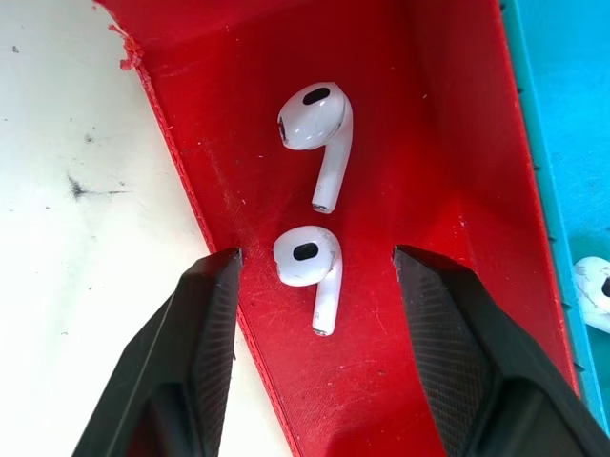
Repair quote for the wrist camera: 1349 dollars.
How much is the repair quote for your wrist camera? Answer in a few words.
1349 dollars

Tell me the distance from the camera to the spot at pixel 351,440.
~14.1cm

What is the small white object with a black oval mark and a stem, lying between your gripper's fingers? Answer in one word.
Earbud

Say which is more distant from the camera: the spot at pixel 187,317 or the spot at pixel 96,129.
the spot at pixel 96,129

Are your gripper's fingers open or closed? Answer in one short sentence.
My gripper's fingers are open.

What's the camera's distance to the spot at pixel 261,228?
~12.0cm

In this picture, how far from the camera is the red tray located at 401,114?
~11.8cm

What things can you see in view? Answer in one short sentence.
I can see white earbuds, a red tray, part of a blue tray, a white surface and my black gripper fingers.

